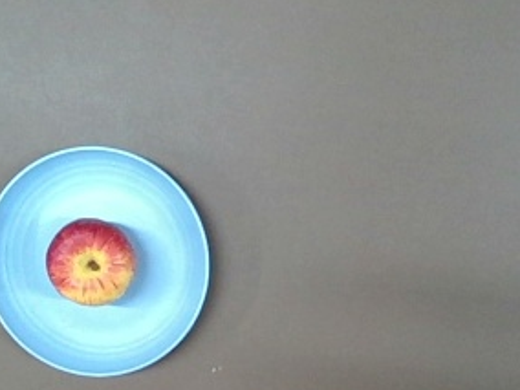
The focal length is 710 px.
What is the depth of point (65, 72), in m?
0.61
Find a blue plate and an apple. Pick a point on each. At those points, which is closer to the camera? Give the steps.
Blue plate: pixel (114, 185), depth ~ 61.7 cm
Apple: pixel (90, 253), depth ~ 56.0 cm
Compare the depths: 56.0 < 61.7
Answer: apple
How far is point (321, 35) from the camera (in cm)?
59.4
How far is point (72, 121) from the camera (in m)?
0.62
